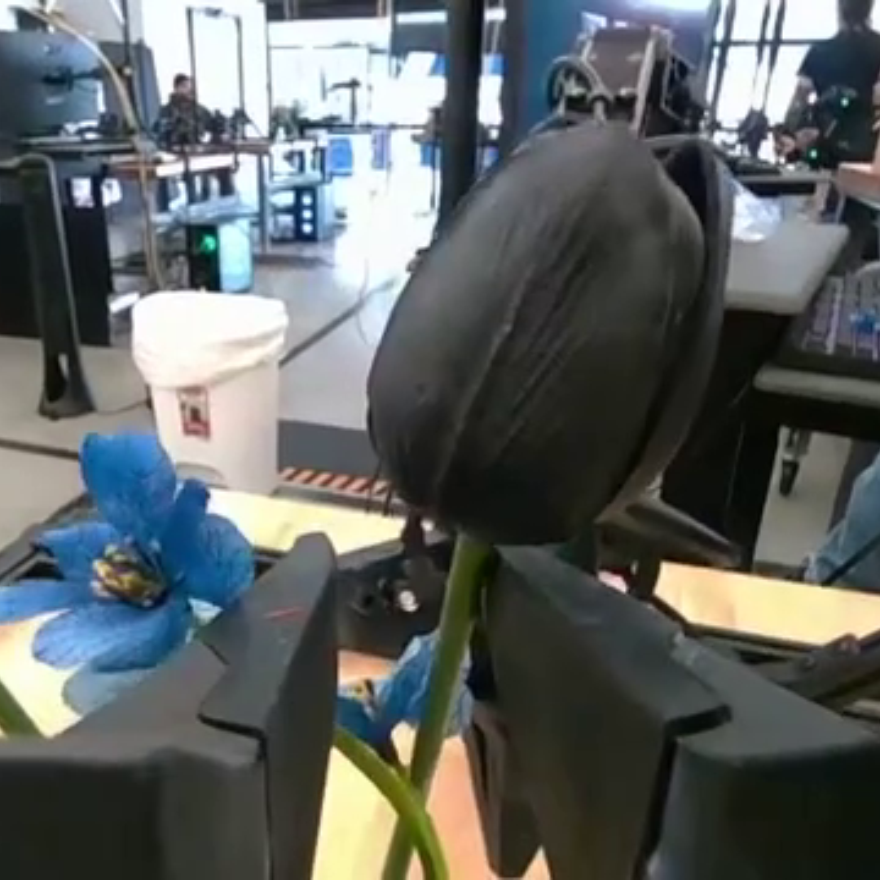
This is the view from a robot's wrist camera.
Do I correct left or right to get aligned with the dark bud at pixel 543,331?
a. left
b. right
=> b.
